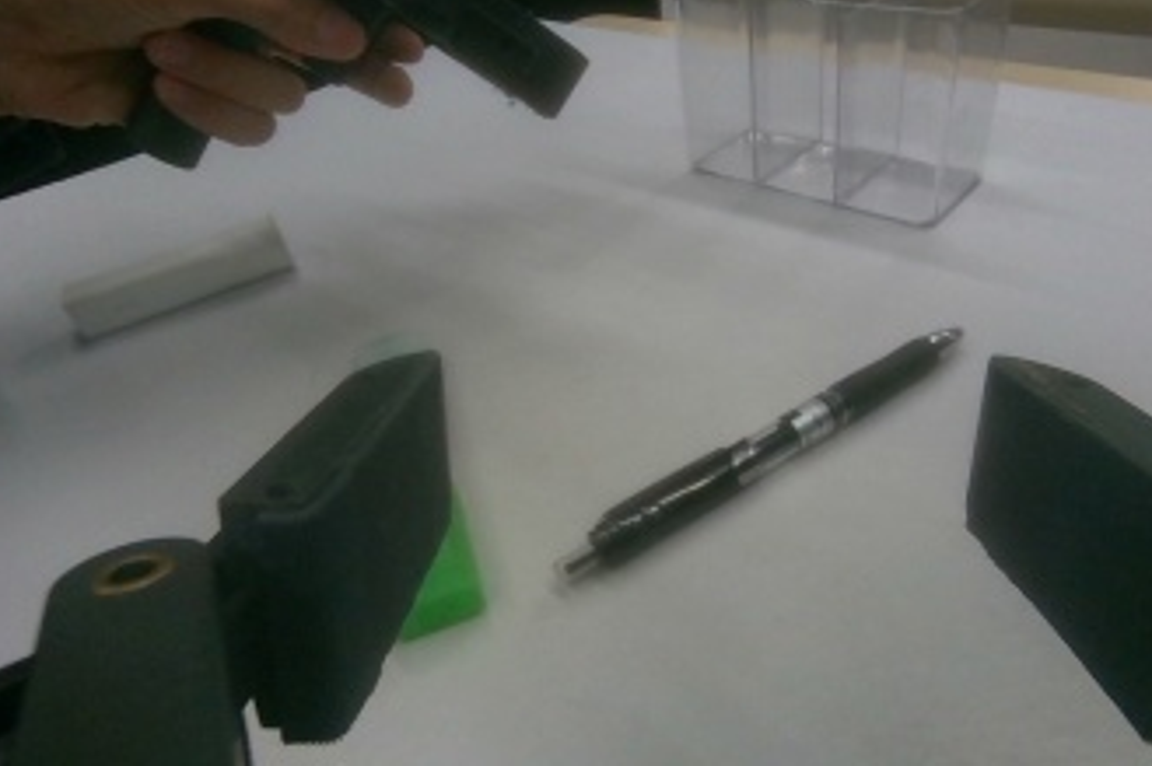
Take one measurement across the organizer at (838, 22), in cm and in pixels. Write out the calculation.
Physical size ≈ 13.3 cm
Edges: (681, 76), (996, 76)
Size in the image = 996 − 681 = 315 px
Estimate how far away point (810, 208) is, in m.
0.338
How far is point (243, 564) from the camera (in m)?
0.064
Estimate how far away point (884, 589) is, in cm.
18.4
